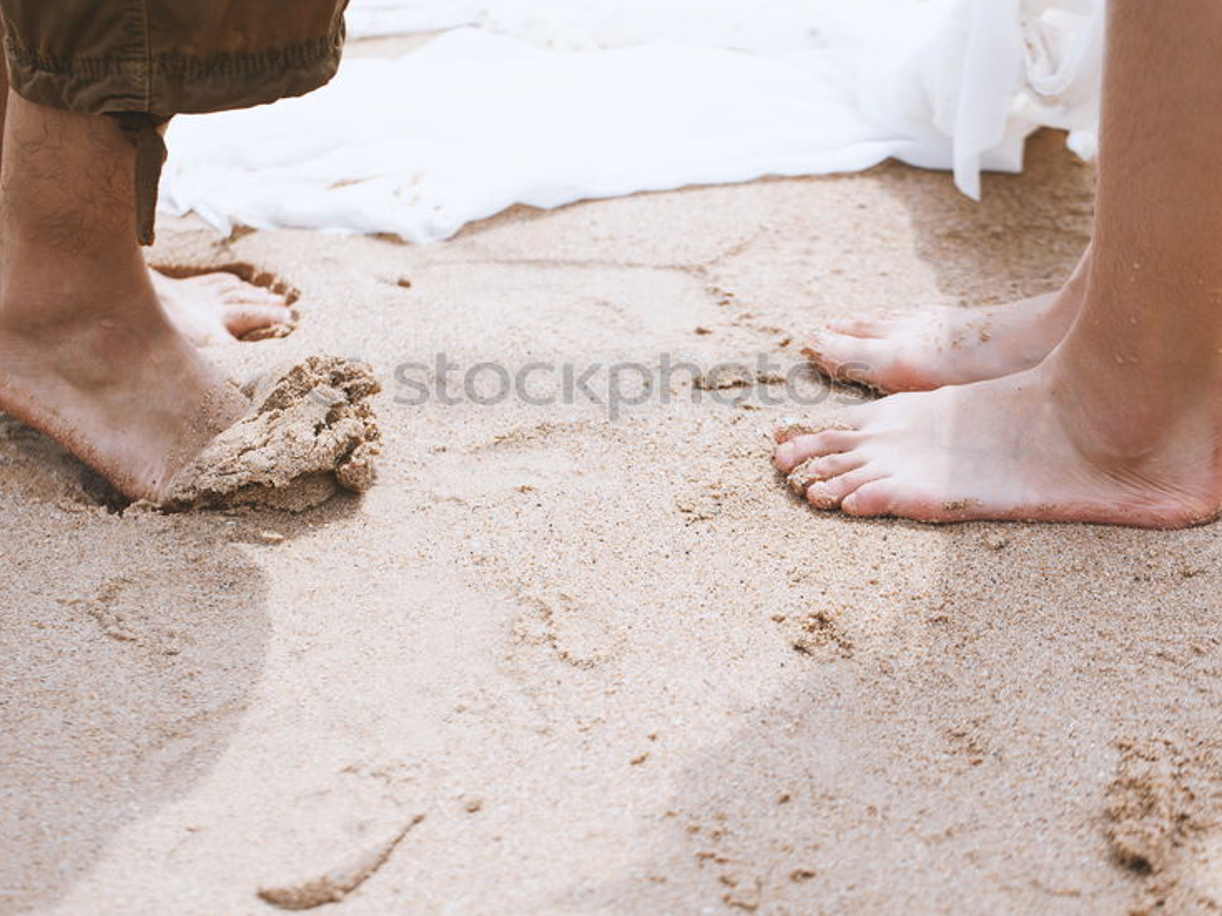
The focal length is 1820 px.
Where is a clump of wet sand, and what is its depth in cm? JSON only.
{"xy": [290, 441], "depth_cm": 94.7}
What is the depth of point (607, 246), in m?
1.205
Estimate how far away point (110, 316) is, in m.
0.985
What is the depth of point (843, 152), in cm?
131.3
